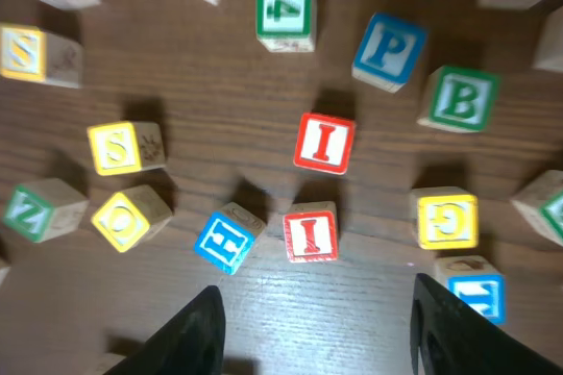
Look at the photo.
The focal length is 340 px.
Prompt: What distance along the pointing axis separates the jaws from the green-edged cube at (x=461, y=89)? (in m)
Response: 0.111

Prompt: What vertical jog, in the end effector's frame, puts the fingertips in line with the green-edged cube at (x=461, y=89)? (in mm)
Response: 44 up

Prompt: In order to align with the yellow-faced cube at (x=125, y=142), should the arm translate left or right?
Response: left

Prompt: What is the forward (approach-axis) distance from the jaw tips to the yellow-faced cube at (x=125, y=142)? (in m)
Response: 0.124

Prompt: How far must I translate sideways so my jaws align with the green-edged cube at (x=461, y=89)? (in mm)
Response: 80 right

